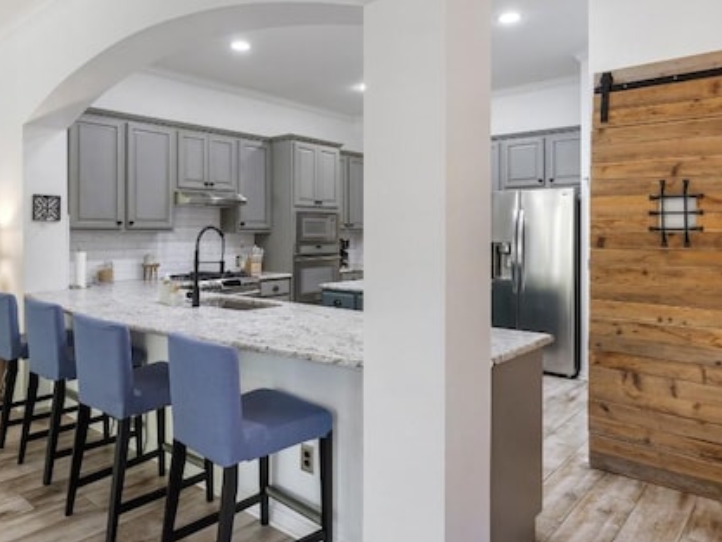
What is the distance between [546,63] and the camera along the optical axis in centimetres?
519

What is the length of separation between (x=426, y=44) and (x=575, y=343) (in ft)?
13.6

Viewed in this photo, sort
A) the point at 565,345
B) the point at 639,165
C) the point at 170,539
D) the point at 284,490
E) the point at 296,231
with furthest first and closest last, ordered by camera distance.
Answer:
the point at 296,231 > the point at 565,345 > the point at 639,165 > the point at 284,490 > the point at 170,539

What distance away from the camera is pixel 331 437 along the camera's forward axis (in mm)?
2339

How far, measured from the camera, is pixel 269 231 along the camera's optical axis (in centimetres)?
628

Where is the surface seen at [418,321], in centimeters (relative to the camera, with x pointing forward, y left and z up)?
(179, -18, -16)

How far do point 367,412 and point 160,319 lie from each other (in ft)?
5.02

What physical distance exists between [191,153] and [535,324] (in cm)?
372

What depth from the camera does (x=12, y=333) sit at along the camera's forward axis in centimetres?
337

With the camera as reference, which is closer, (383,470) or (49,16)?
(383,470)

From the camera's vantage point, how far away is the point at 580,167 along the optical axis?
5.33m

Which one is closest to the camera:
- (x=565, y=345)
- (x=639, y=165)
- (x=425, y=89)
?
(x=425, y=89)

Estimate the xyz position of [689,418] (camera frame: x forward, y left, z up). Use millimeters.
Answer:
(3024, -1704, -759)

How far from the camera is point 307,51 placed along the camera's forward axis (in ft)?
15.8

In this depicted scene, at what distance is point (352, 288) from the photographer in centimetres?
484

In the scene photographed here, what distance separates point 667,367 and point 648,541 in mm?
929

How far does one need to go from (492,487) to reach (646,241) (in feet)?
5.71

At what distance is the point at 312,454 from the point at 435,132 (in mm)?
1531

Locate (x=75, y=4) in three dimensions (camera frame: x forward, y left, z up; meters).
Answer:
(3.48, 1.87, 1.74)

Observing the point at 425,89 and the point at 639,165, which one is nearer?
the point at 425,89

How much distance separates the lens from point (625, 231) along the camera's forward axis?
126 inches

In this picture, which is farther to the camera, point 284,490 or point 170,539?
point 284,490

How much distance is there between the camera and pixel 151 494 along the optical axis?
101 inches
